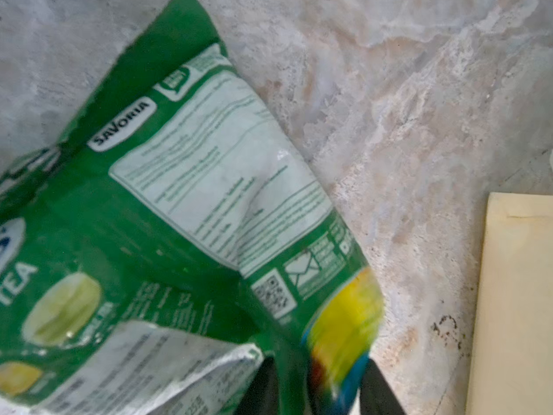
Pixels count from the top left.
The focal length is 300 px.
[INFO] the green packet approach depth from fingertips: 0.3 in
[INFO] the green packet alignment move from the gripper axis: left: 1.7 in, up: 1.5 in
